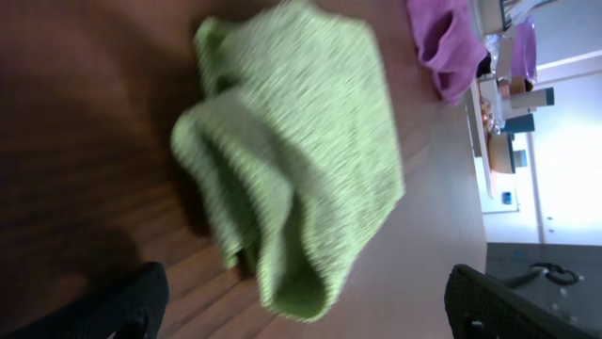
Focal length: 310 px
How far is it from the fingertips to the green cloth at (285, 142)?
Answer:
1.8 in.
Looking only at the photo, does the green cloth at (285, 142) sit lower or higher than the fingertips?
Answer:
Higher.
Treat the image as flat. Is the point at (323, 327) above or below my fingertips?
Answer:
Below.
